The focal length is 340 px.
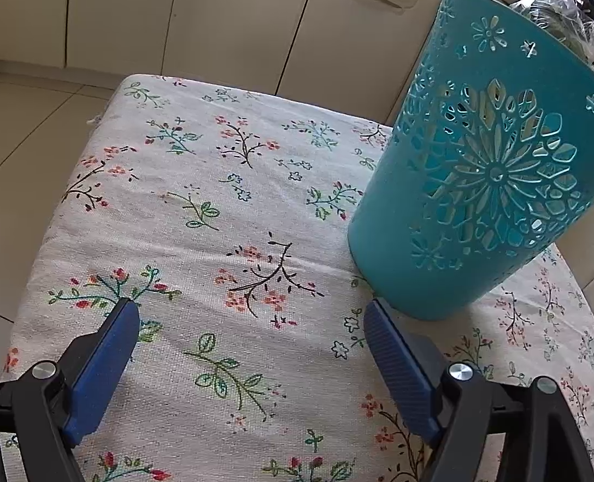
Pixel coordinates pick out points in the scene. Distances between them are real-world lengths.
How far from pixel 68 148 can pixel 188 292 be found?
0.839 metres

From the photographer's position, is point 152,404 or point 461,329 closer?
point 152,404

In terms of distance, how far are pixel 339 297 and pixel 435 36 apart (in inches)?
5.59

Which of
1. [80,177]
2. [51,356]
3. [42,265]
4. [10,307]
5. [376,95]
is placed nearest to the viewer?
[51,356]

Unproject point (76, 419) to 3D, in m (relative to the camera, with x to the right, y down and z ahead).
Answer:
(-0.049, 0.043, 0.058)

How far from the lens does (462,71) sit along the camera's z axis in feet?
0.375

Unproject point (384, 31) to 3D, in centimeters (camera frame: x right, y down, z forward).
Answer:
(27.5, -59.1, 81.4)

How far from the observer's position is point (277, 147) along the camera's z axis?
250 mm

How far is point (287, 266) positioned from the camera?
7.13 inches

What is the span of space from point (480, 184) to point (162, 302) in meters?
0.146

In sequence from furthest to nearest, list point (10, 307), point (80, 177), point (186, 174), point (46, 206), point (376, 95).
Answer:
point (376, 95)
point (46, 206)
point (10, 307)
point (186, 174)
point (80, 177)

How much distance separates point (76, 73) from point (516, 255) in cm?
125.6

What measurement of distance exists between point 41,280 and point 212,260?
0.085 metres

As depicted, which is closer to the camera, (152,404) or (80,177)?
(152,404)

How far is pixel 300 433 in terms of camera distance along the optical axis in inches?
4.95

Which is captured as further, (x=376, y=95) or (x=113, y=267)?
(x=376, y=95)

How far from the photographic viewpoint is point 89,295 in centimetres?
12.5

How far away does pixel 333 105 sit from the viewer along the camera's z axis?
1.009 meters

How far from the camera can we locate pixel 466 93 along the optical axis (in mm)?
116

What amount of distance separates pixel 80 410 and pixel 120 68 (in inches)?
44.51

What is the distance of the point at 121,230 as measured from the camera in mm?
152

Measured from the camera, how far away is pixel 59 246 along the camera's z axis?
0.132 m

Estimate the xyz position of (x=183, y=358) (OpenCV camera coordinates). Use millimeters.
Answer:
(-45, 50, 128)
